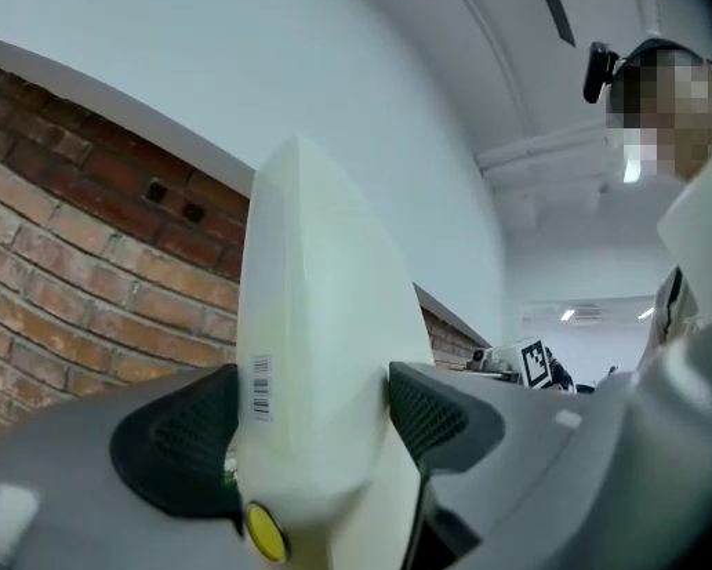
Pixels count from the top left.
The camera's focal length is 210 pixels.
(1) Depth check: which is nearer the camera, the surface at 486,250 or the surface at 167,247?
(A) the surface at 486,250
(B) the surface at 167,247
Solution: (B)
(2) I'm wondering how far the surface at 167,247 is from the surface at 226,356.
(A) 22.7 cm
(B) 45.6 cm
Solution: (A)
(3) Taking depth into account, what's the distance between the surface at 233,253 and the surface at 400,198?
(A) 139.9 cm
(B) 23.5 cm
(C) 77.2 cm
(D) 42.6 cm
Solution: (D)
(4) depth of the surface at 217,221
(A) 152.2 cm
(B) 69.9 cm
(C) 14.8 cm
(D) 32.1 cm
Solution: (D)
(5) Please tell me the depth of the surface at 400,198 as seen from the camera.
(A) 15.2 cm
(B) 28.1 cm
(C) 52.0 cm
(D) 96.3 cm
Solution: (C)
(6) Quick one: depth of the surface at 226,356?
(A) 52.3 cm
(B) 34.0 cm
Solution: (B)
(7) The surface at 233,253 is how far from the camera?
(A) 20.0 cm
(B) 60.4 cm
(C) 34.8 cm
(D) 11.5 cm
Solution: (C)
